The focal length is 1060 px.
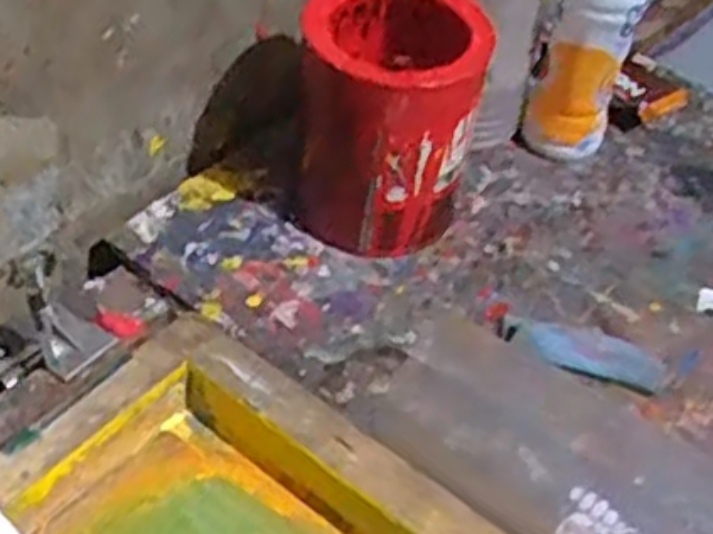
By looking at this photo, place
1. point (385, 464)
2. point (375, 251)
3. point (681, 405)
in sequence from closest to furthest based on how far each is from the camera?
point (385, 464), point (681, 405), point (375, 251)

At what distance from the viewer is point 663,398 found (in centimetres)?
61.0

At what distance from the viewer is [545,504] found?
0.56 metres

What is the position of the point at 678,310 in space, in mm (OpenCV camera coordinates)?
(199, 27, 661)

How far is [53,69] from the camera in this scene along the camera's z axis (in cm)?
57.0

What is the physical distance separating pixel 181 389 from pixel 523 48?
32.9 centimetres

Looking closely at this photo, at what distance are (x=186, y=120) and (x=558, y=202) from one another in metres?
0.26

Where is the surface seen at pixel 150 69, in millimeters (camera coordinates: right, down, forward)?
(-122, -117, 623)

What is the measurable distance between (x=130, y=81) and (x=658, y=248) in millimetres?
359

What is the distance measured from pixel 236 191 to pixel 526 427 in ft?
0.82

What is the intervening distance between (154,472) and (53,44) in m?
0.23

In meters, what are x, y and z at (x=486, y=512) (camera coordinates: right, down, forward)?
(0.063, 0.120, 0.524)

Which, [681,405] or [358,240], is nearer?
[681,405]

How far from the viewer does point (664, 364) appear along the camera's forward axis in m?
0.63

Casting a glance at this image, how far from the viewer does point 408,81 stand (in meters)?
0.57

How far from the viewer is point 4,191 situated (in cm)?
59.2

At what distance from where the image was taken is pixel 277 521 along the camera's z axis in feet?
1.76

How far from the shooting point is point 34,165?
60.1cm

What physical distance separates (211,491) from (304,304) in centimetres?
13.9

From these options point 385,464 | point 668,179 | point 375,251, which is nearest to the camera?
point 385,464

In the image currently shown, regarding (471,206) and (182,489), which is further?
(471,206)

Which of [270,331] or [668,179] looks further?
[668,179]

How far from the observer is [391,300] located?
2.125 feet
